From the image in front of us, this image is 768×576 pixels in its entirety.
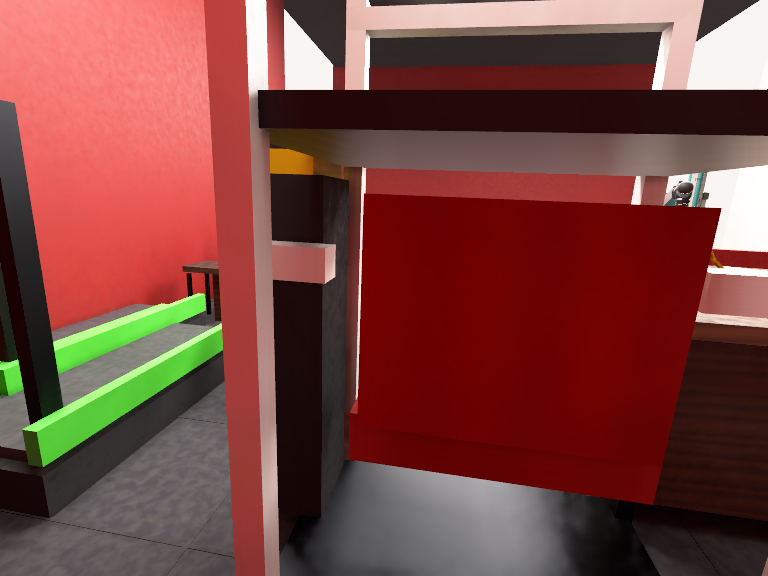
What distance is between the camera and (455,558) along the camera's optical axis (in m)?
1.268

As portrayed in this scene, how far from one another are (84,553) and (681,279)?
6.160 ft

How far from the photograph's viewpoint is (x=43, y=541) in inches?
52.48

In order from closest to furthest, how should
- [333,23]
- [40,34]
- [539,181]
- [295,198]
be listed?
[295,198]
[40,34]
[333,23]
[539,181]

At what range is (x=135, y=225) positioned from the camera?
3240mm

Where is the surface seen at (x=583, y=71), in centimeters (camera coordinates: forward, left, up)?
(796.9, -408.2, 442.9)

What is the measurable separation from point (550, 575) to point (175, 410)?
1.848 meters

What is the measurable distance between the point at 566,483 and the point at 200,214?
4.128 m

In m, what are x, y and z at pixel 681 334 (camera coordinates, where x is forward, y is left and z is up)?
(0.736, -0.562, -0.088)

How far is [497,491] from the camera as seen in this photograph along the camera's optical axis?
1.569m

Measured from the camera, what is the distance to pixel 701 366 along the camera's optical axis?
4.334ft

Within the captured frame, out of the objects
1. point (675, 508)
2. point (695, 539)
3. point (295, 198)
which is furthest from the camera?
point (675, 508)

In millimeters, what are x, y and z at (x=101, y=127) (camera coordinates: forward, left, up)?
(2861, 2075, 1179)

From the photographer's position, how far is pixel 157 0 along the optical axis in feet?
10.781

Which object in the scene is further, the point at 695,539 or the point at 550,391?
the point at 695,539

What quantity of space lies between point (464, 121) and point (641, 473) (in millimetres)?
840

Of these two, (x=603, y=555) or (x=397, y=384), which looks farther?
(x=603, y=555)

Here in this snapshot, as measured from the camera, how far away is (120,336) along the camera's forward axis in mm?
2399

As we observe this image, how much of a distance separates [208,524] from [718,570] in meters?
1.789

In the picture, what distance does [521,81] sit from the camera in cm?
819.4

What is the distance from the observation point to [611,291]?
2.429ft

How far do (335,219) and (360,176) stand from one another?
25.1 centimetres

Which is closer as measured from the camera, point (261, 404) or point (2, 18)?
point (261, 404)
